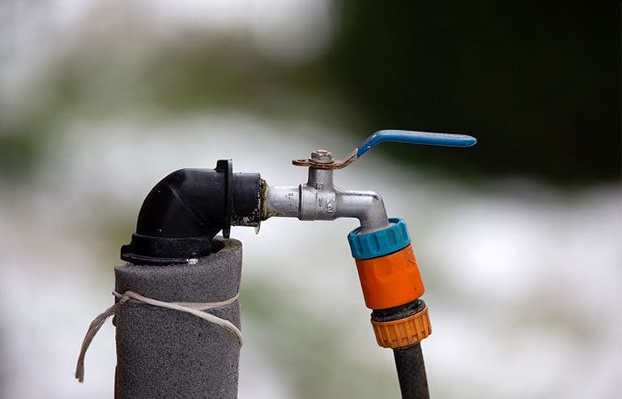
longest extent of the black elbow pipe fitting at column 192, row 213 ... 3.5 inches
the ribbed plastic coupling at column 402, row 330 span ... 1.3 inches
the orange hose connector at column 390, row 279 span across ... 1.3 inches
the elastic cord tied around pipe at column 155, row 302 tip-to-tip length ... 3.4 inches
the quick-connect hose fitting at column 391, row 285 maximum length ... 2.7 inches
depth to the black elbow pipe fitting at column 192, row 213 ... 24.6 inches
